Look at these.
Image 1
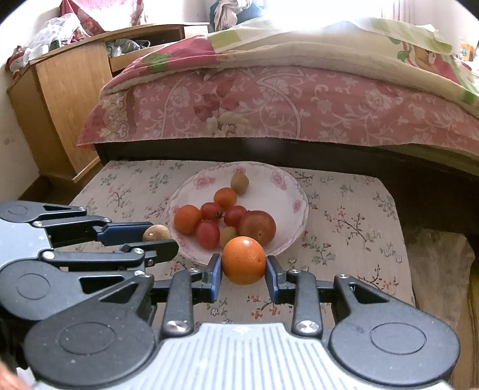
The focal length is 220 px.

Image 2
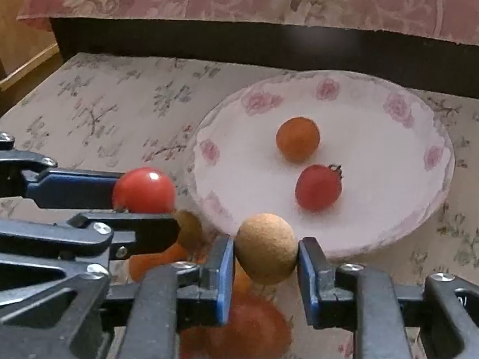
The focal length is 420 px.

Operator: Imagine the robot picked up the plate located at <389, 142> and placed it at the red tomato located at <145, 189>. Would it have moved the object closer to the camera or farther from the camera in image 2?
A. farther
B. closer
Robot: B
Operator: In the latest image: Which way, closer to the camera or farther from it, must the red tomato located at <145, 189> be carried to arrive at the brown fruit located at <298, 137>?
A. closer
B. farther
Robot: B
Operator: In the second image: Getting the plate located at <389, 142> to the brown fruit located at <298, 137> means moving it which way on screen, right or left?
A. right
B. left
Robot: B
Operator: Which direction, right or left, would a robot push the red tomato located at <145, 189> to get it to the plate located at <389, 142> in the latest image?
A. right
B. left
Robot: A
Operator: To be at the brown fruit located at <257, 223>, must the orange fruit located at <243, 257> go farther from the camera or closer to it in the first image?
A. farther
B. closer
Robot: A
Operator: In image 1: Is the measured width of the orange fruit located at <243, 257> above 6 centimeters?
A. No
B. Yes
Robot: A
